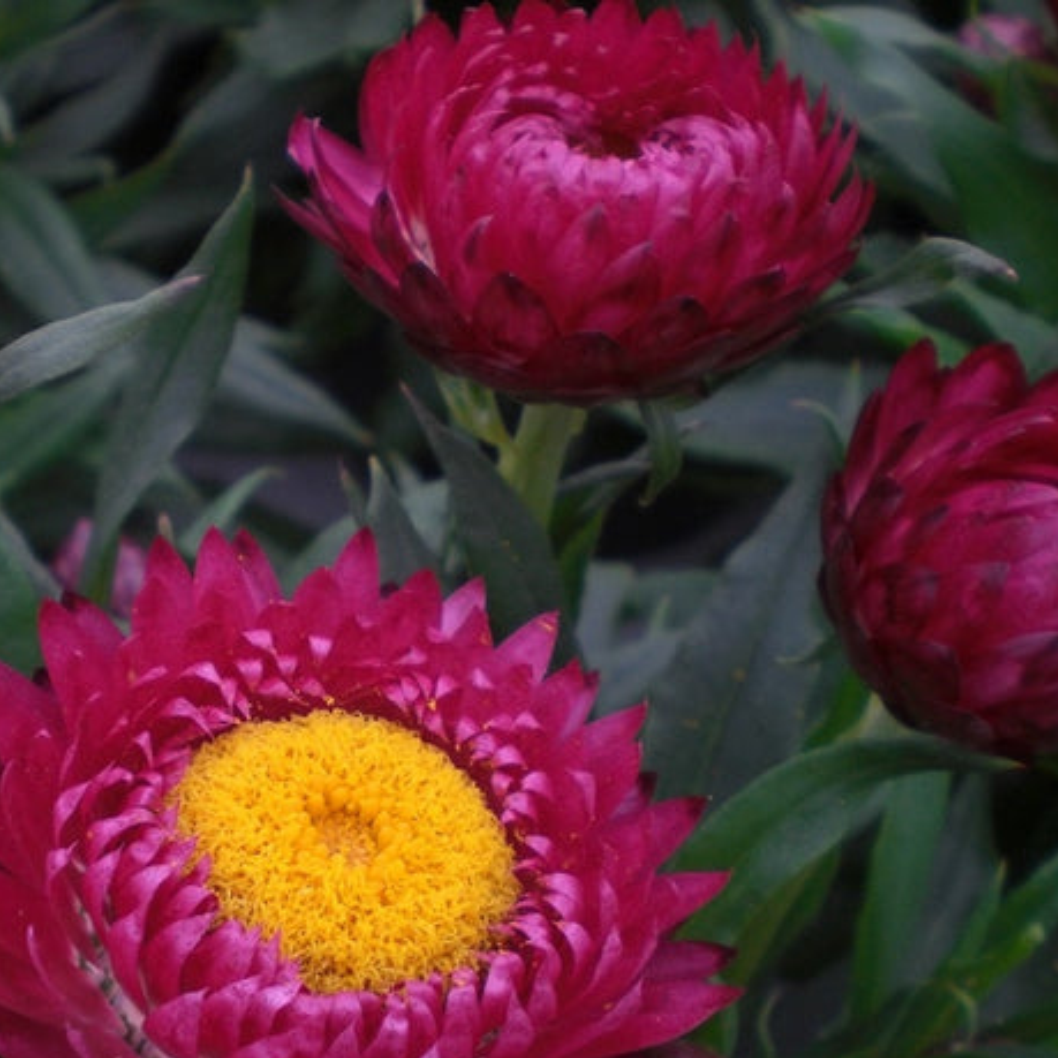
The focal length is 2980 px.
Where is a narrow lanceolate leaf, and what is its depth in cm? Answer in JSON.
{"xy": [174, 376], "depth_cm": 24.9}
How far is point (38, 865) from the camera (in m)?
0.185
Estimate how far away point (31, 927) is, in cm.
18.3
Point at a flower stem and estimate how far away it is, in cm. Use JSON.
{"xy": [540, 452], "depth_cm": 23.9}
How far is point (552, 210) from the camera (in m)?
0.207
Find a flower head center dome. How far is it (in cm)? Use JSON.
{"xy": [351, 849], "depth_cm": 19.2}
